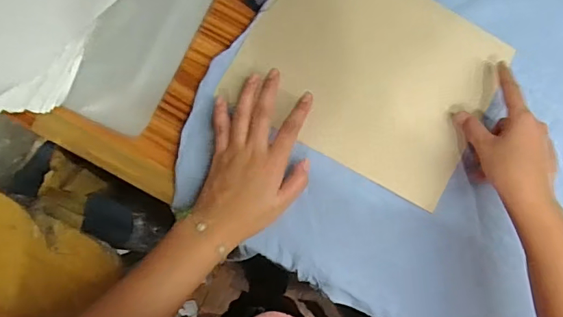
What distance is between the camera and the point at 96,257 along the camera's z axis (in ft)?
1.567

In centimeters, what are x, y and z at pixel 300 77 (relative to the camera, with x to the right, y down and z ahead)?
(2.2, -8.2, 47.9)

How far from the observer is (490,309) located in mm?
461

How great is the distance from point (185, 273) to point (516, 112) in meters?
0.325

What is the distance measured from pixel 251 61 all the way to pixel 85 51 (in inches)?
6.29

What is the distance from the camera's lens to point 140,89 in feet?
1.619

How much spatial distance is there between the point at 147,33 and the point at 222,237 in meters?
0.227

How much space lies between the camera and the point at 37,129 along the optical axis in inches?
19.25

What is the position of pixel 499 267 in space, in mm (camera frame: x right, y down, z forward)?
(230, 115, 463)

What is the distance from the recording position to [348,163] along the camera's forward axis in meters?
0.481

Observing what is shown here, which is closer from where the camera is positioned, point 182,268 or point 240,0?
point 182,268

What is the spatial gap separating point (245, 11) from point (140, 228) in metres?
0.347

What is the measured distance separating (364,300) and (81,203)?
12.02 inches

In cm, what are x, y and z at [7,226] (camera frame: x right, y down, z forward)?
(-24.8, 6.3, 47.0)

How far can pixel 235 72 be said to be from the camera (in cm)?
48.0

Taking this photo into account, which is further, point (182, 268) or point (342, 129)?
point (342, 129)

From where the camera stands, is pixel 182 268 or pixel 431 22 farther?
pixel 431 22

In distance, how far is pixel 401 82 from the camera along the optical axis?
48.0 cm

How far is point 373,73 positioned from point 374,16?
6.0cm

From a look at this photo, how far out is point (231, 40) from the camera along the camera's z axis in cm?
48.6

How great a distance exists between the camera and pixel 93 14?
474 mm
